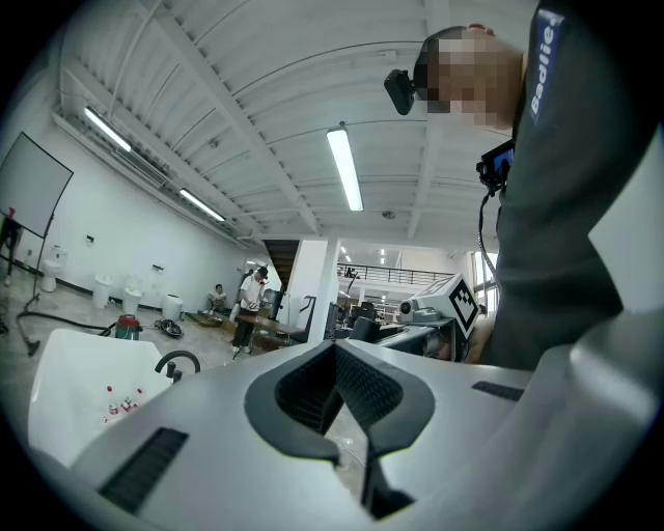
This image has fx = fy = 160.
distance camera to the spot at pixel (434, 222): 2.62 metres
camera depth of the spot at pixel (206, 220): 3.75 metres
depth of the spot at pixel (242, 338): 2.56 metres
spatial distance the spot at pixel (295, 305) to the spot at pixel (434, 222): 3.52 metres
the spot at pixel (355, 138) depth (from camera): 1.50 metres
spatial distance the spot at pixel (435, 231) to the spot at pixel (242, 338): 4.39 metres
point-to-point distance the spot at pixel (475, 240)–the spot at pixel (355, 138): 3.10 metres
